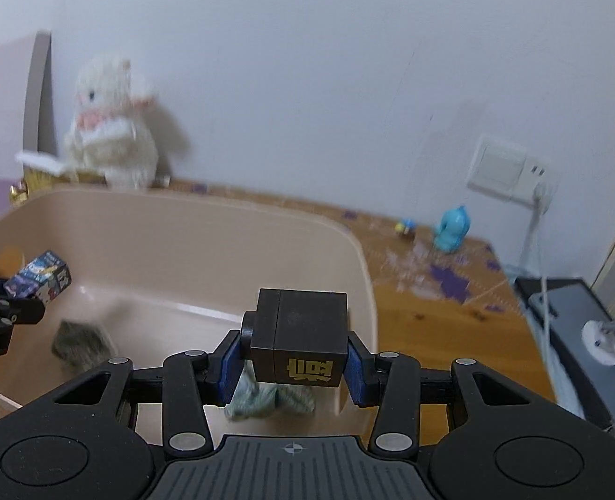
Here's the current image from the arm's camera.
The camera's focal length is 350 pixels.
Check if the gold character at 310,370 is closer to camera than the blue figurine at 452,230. yes
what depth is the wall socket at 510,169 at approx. 48.1 centimetres
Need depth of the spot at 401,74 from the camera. approx. 43.9 centimetres
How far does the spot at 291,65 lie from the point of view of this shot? approx. 45.0 centimetres
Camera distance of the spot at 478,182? approx. 50.3 centimetres
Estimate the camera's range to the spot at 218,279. approx. 29.6 centimetres
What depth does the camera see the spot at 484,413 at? approx. 6.2 centimetres
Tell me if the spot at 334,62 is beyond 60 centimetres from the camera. no
